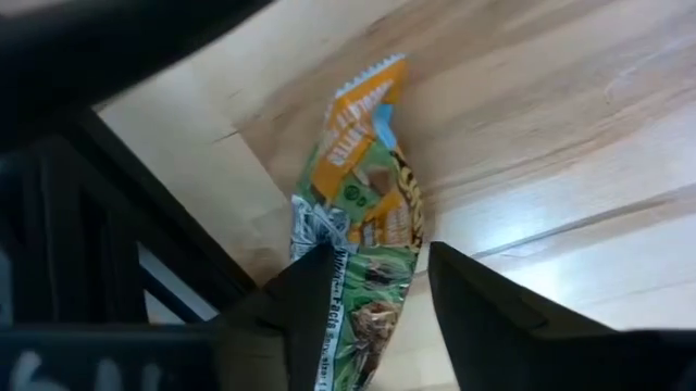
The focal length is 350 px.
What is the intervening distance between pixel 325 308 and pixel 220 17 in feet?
0.243

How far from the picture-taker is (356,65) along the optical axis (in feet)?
0.264

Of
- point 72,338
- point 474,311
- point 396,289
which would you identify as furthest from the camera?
point 396,289

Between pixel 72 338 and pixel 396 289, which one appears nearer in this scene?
pixel 72 338

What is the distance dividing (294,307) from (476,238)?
6.7 centimetres

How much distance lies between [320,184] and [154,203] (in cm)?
5.1

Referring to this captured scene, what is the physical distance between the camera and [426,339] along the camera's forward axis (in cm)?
14.3

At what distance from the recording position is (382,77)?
0.078 m

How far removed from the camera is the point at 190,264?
104 mm

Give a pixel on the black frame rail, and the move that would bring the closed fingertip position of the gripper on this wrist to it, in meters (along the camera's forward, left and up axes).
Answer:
(132, 217), offset (-0.016, 0.069, 0.014)

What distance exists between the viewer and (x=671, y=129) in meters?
0.087

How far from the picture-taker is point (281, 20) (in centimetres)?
7.7

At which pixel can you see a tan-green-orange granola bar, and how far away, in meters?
[364,206], 0.086 meters

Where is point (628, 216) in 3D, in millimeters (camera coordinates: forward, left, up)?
(102, -82, -5)

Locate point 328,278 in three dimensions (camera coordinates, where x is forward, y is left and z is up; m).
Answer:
(0.095, 0.006, -0.021)

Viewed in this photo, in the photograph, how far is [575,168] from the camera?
0.094 meters

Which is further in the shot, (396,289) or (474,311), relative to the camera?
(396,289)

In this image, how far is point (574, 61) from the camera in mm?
79
